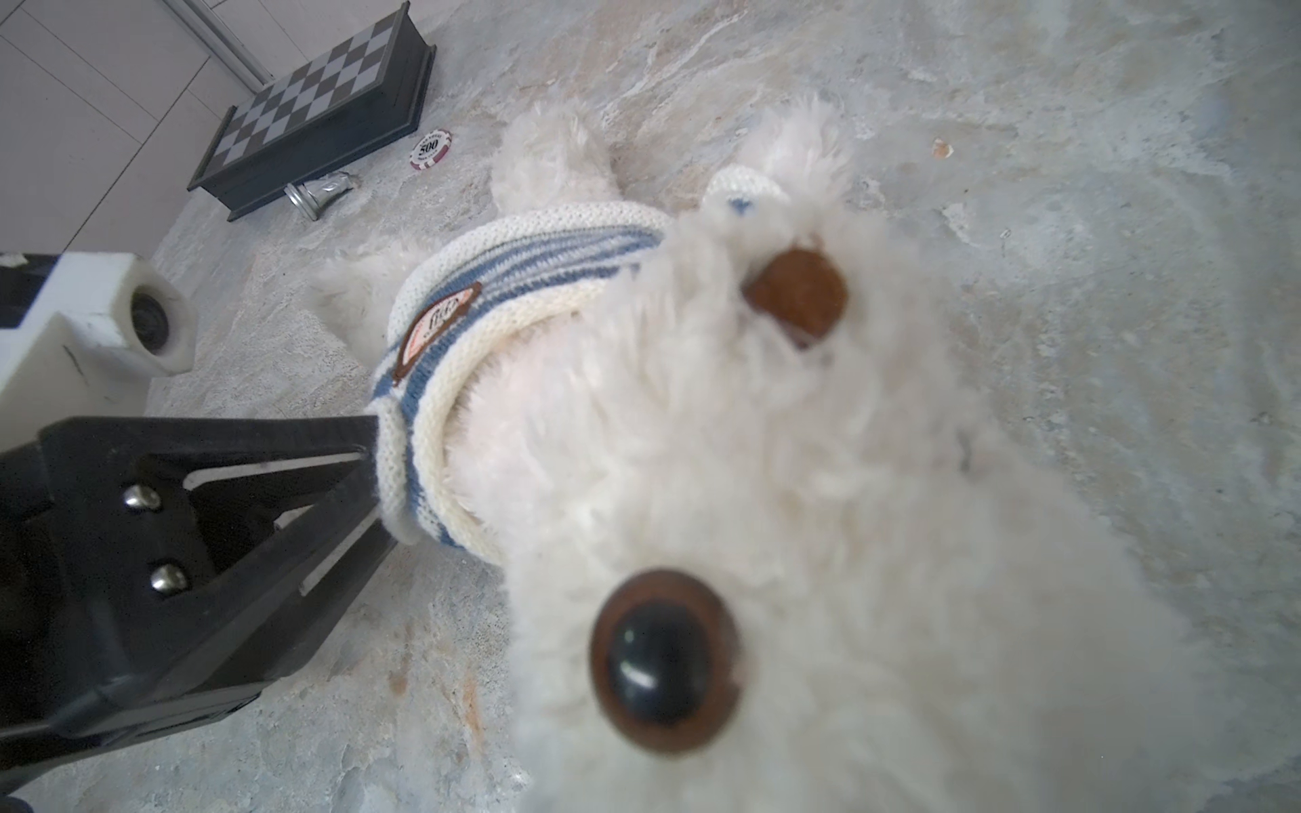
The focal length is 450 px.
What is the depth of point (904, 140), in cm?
22.0
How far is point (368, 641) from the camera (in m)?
0.224
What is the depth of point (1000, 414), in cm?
16.3
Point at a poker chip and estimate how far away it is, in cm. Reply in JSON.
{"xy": [427, 154], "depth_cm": 37.9}
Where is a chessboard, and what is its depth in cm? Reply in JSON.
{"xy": [331, 111], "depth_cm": 39.4}
